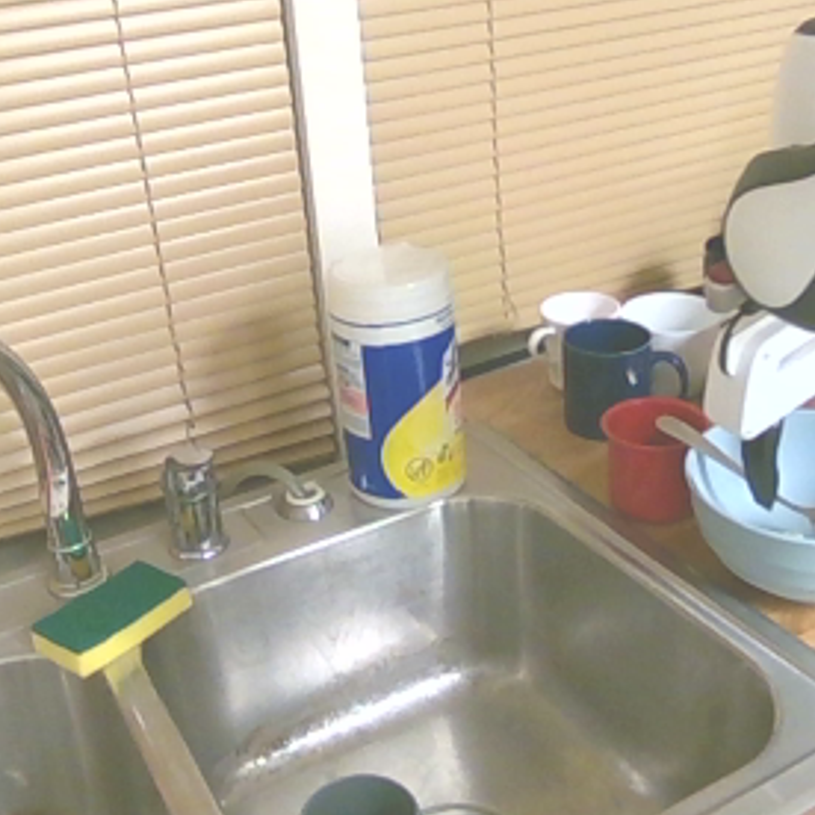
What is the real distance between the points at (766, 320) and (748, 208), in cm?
14.5
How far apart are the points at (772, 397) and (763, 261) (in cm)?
17.6
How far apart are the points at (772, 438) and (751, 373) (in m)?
0.083
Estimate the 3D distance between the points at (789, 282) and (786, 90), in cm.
15.1
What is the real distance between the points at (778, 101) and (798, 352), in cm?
16.6
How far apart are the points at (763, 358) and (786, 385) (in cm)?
4.4
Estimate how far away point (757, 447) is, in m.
0.806
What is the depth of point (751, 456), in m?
0.818
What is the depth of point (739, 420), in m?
0.747
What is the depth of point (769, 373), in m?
0.744
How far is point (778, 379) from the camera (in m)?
0.753
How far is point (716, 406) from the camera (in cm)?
75.8
